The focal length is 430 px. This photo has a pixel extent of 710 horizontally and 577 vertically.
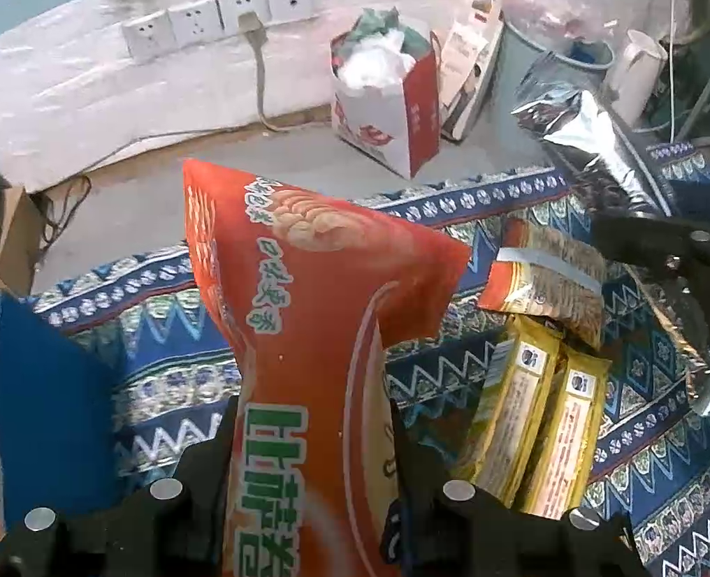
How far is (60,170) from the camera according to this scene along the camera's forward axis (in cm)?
73.4

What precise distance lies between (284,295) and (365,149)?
2.450 feet

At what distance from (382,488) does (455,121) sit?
0.854 m

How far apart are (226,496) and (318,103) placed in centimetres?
89.4

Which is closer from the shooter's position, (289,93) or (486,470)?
(486,470)

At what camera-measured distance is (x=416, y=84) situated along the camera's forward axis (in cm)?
62.3

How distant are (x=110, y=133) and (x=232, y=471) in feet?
2.857

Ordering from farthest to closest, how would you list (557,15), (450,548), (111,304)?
(557,15) → (111,304) → (450,548)

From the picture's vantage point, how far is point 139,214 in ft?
2.511

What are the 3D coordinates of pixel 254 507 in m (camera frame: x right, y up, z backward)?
(-0.018, -0.042, -0.073)

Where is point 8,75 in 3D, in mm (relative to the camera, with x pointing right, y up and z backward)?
(-605, 393, -505)

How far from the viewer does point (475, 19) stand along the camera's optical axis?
681 millimetres

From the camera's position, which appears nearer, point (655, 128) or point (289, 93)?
point (289, 93)

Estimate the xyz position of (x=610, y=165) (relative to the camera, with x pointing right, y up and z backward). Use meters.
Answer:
(0.092, 0.044, -0.129)

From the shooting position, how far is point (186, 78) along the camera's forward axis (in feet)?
2.271

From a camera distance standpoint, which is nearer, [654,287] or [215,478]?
[215,478]

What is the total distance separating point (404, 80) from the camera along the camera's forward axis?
0.596 meters

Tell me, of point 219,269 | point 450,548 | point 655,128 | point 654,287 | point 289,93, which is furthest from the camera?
point 655,128

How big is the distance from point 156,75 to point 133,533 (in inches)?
32.01

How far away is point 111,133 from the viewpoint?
72.2 cm

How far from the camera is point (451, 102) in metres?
0.783

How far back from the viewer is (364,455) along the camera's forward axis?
81mm

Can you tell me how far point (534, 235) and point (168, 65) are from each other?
69.9cm
